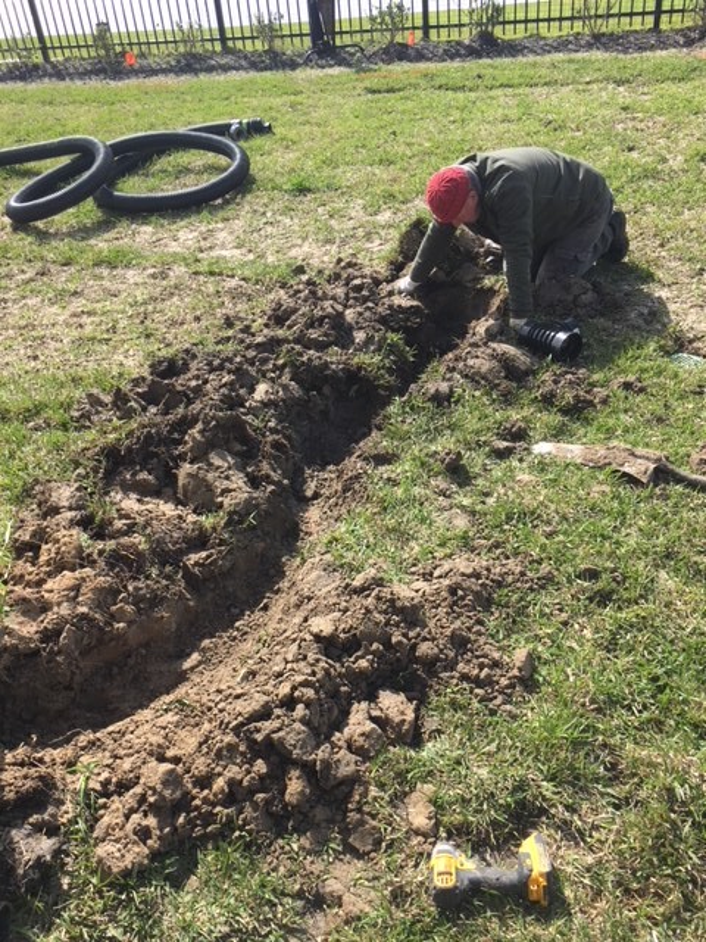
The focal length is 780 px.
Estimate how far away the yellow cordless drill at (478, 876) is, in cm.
245.5
